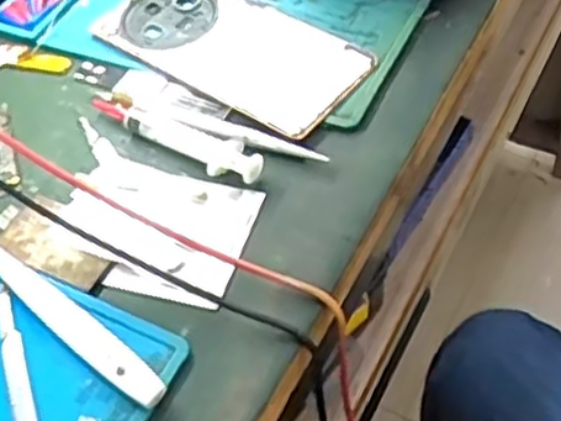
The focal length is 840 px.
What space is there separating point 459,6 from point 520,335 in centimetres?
27.1

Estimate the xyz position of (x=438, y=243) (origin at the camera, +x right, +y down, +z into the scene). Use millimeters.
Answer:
(108, 22, 576)

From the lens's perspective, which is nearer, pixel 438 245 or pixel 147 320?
pixel 147 320

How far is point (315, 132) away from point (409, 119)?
49mm

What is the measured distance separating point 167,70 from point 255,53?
51 mm

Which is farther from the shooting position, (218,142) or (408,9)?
(408,9)

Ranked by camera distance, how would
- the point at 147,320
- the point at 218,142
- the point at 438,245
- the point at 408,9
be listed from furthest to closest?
the point at 438,245 > the point at 408,9 > the point at 218,142 > the point at 147,320

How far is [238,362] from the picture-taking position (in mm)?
355

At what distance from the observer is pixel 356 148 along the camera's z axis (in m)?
0.412

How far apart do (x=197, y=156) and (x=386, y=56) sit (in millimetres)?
119

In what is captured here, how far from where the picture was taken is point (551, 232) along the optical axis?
1321mm

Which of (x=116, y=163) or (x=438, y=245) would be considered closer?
(x=116, y=163)

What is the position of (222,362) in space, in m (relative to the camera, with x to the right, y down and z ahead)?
(-0.024, 0.062, 0.355)

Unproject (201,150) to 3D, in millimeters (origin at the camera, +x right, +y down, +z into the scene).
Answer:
(-40, -31, 423)

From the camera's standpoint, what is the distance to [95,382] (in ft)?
1.162

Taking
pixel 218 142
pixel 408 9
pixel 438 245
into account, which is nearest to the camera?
pixel 218 142

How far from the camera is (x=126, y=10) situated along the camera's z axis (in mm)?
498

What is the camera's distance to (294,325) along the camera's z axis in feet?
1.181

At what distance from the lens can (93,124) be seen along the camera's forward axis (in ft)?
1.489

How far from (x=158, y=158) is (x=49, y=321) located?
0.339 feet

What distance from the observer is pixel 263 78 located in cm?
45.0

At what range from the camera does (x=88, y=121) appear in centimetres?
45.5

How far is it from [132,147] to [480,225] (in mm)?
970
